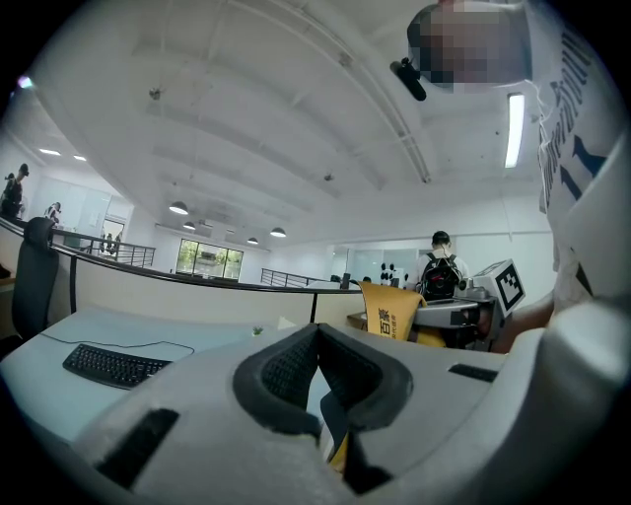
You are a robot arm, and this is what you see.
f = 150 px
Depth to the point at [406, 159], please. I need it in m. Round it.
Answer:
Its depth is about 2.5 m.
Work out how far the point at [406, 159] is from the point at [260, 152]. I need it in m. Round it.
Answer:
Roughly 3.3 m.
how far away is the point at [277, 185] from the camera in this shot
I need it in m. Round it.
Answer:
Maybe 4.6 m.
